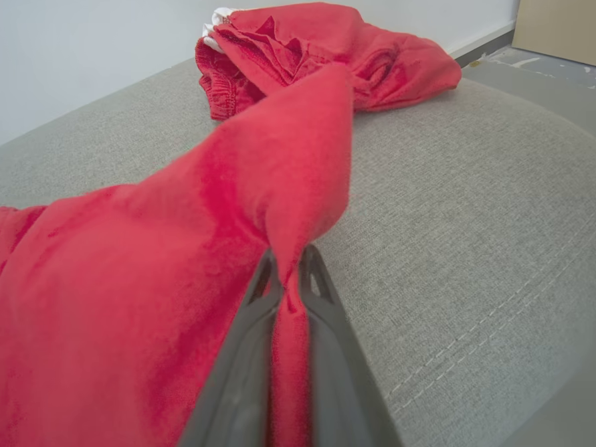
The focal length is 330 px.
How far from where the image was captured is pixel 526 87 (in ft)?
2.575

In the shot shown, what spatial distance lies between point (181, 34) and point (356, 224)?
1.921 ft

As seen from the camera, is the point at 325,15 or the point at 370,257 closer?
the point at 370,257

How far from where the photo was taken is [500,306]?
0.493 feet

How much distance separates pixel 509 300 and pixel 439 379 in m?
0.053

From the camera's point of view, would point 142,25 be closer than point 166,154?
No

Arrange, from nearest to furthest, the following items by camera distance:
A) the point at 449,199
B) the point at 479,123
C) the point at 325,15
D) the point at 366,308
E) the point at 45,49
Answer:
1. the point at 366,308
2. the point at 449,199
3. the point at 479,123
4. the point at 325,15
5. the point at 45,49

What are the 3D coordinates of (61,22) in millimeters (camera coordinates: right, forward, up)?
(-364, 516, 310)

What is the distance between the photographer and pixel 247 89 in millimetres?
255

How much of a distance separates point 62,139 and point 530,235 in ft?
1.253

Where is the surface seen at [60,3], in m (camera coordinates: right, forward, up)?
(-0.358, 0.504, 0.333)

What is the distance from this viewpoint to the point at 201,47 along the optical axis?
28.2cm

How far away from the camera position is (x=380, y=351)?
0.140 metres

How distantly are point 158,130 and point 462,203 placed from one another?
24.4cm

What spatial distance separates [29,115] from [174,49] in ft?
0.881

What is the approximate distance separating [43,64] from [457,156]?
2.080 ft

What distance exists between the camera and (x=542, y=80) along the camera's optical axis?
79.0cm

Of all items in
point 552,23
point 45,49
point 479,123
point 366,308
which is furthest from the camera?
point 552,23

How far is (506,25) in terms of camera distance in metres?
0.960

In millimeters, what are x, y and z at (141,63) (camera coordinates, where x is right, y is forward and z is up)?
(-275, 595, 280)

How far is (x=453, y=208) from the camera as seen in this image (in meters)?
0.187

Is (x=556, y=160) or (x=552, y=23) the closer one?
(x=556, y=160)

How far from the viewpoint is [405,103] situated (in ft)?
0.820
